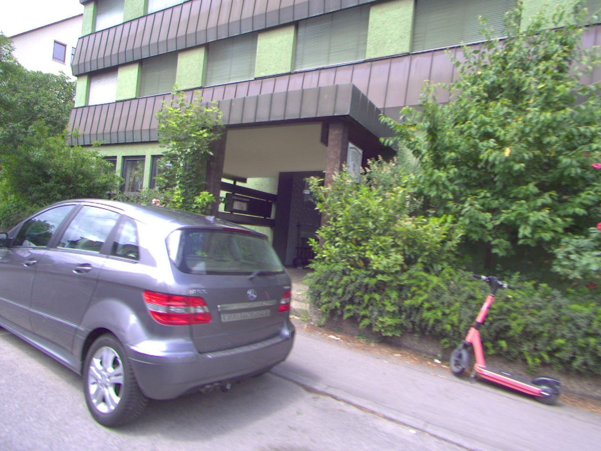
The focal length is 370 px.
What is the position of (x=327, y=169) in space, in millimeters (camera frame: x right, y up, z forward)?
(475, 924, 6430)

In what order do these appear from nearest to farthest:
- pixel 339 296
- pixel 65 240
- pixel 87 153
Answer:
pixel 65 240 → pixel 339 296 → pixel 87 153

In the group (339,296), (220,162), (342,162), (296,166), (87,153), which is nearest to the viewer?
(339,296)

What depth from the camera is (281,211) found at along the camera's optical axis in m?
10.1

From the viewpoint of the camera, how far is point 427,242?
5.71 metres

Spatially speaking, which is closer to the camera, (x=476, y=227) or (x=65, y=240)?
(x=65, y=240)

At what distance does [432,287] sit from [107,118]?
1388 centimetres

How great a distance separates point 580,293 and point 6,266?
744 centimetres

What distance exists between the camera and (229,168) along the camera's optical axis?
7695mm

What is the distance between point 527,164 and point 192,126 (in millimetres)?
5812

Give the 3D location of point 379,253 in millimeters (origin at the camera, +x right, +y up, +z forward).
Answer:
(1174, -401, 5460)

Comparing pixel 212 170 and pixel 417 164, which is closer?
pixel 417 164

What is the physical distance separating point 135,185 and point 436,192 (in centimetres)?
1213

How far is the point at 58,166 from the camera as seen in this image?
451 inches

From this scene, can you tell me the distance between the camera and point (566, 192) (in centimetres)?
668

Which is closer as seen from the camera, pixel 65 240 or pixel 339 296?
pixel 65 240

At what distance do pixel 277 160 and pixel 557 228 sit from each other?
4.62 m

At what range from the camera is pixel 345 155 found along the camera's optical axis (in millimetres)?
6487

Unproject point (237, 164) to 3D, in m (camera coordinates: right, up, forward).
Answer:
(-1.28, 1.20, 7.63)

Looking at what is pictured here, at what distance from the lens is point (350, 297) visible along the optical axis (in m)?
5.44

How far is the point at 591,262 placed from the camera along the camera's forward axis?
4074 millimetres

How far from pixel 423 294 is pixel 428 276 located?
365mm

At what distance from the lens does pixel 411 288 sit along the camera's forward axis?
17.6 ft
